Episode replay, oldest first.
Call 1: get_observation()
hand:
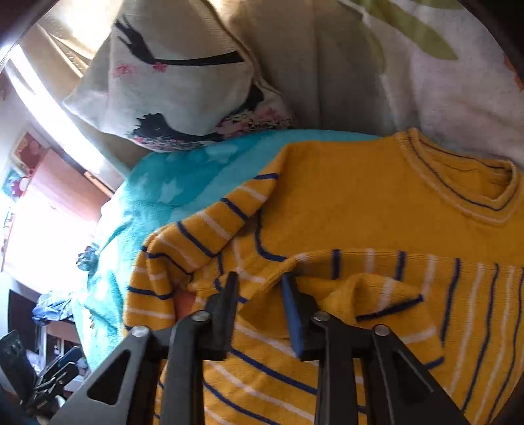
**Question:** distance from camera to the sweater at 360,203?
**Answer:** around 13.6 centimetres

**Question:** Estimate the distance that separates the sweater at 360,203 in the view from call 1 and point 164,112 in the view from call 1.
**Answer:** around 22.7 centimetres

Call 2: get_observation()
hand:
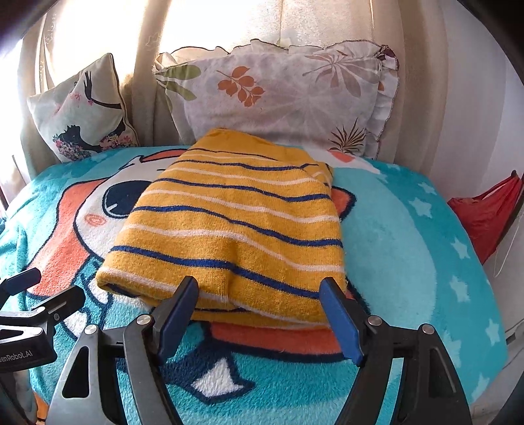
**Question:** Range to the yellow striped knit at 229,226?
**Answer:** around 14.1 centimetres

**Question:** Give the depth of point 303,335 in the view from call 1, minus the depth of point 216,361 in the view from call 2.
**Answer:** -5.2 centimetres

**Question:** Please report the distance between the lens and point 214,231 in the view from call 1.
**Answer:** around 16.1 centimetres

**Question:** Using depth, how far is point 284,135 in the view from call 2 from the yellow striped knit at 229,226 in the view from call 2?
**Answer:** around 29.2 centimetres

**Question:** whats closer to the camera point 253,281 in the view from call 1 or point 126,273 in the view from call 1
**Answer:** point 253,281 in the view from call 1

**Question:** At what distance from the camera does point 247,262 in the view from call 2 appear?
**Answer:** around 12.7 centimetres

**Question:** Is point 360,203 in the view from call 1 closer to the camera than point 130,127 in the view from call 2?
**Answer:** yes

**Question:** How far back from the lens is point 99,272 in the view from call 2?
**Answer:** around 11.9 centimetres

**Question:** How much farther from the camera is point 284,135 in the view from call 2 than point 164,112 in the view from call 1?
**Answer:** 17.1 centimetres

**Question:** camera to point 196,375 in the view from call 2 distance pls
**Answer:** around 11.1 centimetres

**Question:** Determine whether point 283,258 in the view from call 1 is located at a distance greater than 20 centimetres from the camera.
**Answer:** no

